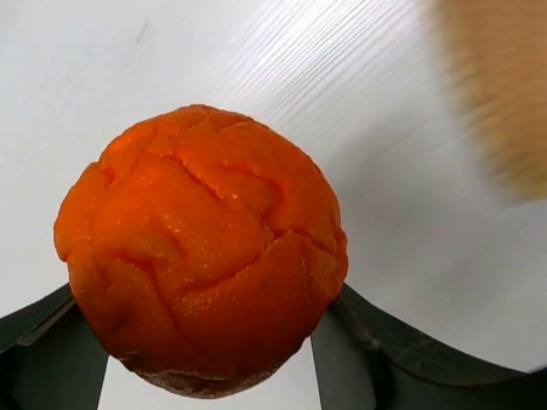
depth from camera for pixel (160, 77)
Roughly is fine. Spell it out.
twenty-nine centimetres
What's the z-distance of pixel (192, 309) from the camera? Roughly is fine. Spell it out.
eight centimetres
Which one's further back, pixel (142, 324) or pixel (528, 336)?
pixel (528, 336)
